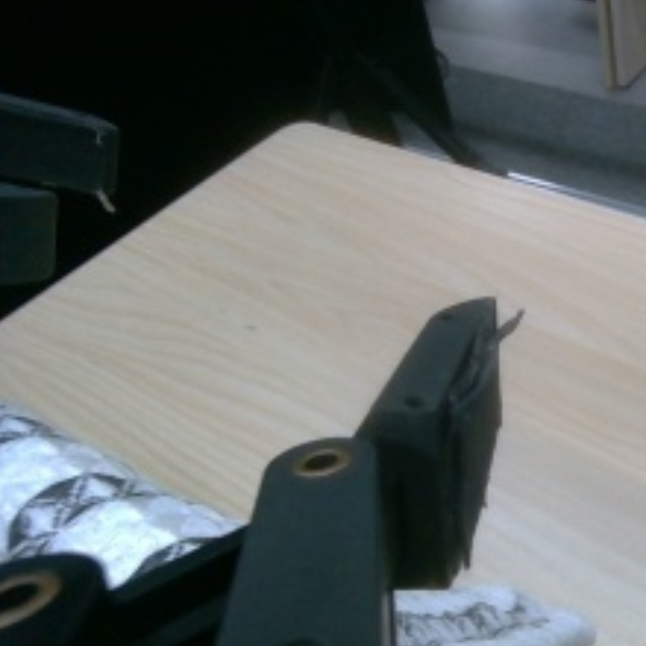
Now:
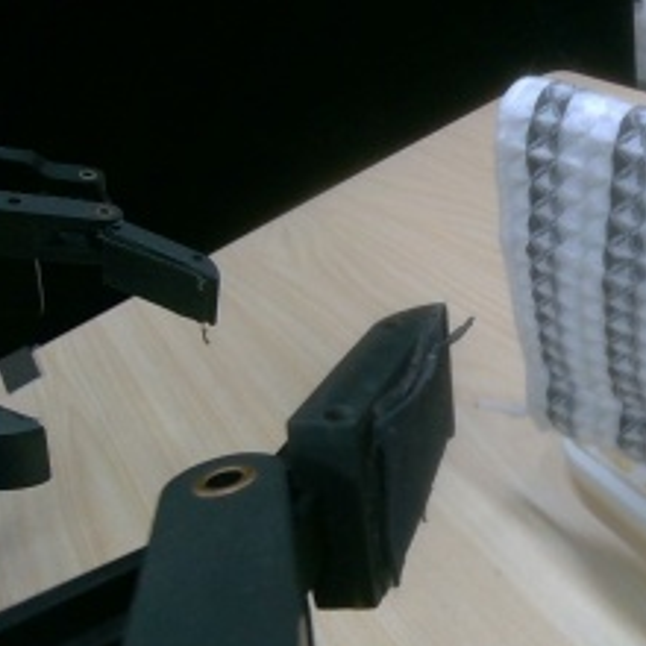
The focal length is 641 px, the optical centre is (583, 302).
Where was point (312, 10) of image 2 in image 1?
[16, 42]
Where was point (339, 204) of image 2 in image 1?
[17, 339]
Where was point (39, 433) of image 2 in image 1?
moved
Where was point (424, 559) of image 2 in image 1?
out of view
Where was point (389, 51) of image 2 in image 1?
[138, 78]
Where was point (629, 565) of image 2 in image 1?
out of view
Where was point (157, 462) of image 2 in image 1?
out of view
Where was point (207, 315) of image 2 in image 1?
moved
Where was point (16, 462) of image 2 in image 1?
moved
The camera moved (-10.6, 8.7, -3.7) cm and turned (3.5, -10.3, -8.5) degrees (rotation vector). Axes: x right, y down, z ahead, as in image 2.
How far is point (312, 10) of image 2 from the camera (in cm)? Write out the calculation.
Same point in image 1: (16, 42)
Lens distortion: small
Corrected for the turn = (16, 42) rotated by (-3.5, 10.3, 8.5) degrees = (238, 53)
Shift in x = 238 − 312 = -74 px
Pixels from centre = 238 − 583 = -345 px
Depth = (focal length × move right − pixels from centre × move ahead) ÷ shift = (641 × (-10.6) − (-345) × (-3.7)) ÷ (-74) = (-6794.6 − 1276.5) ÷ (-74) = -8071.1 ÷ (-74) = 109.1 cm
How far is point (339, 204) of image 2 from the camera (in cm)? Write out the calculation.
Same point in image 1: (17, 339)
Lens distortion: small
Corrected for the turn = (17, 339) rotated by (-3.5, 10.3, 8.5) degrees = (193, 305)
Shift in x = 193 − 339 = -146 px
Pixels from centre = 193 − 583 = -390 px
Depth = (focal length × move right − pixels from centre × move ahead) ÷ shift = (641 × (-10.6) − (-390) × (-3.7)) ÷ (-146) = (-6794.6 − 1443) ÷ (-146) = -8237.6 ÷ (-146) = 56.4 cm
